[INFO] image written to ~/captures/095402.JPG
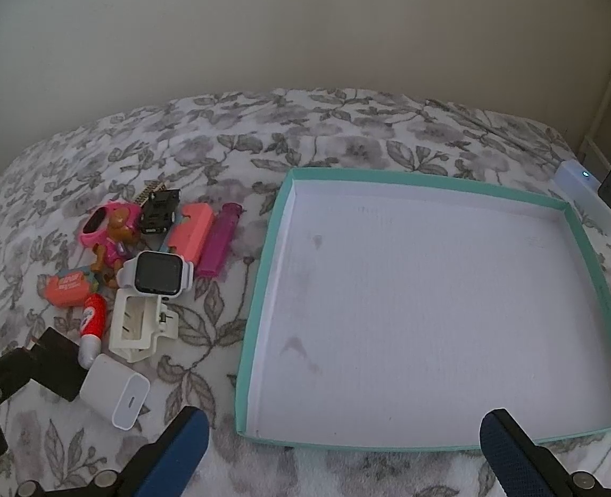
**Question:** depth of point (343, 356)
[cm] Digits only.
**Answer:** 21.1

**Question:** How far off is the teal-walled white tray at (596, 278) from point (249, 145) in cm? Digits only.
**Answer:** 40.3

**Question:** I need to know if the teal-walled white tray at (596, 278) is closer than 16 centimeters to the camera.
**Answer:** no

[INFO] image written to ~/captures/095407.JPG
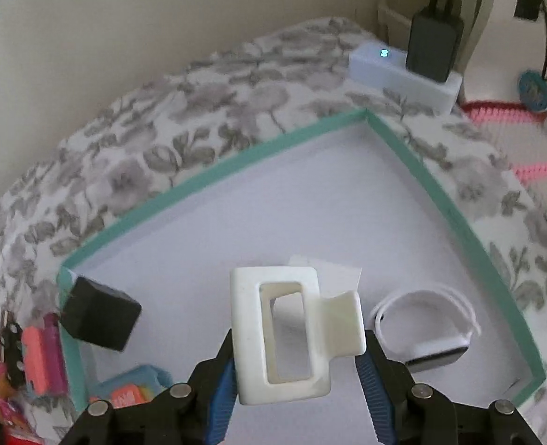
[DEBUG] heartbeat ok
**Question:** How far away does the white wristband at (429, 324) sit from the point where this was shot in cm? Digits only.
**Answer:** 15.1

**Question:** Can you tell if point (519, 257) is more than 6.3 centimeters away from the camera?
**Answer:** yes

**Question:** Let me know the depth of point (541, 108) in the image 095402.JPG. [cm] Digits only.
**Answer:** 45.3

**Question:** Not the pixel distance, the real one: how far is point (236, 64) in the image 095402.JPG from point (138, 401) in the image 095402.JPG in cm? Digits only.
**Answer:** 55.3

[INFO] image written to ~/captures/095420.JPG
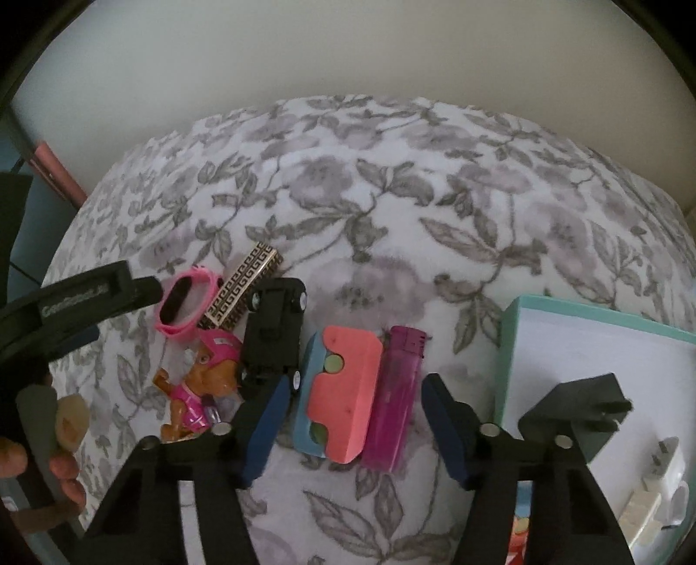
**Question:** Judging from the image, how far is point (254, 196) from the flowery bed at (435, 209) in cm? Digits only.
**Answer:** 16.0

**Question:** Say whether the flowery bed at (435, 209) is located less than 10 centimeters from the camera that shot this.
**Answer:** no

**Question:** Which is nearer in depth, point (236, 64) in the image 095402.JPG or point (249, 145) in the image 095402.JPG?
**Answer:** point (249, 145) in the image 095402.JPG

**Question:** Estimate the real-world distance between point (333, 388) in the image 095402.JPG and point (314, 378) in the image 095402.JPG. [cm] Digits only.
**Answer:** 1.5

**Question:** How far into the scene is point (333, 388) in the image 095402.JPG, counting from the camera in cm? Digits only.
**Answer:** 19.7

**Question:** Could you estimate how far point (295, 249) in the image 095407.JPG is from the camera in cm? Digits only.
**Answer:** 19.4

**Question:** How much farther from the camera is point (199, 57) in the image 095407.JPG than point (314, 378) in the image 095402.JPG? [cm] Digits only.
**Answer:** 20.3

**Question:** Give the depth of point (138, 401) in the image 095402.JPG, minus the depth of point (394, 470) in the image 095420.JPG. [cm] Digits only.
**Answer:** 7.0

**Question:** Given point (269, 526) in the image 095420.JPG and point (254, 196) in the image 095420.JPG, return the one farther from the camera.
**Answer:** point (254, 196) in the image 095420.JPG

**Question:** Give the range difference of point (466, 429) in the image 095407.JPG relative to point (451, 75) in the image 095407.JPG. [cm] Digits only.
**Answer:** -17.1

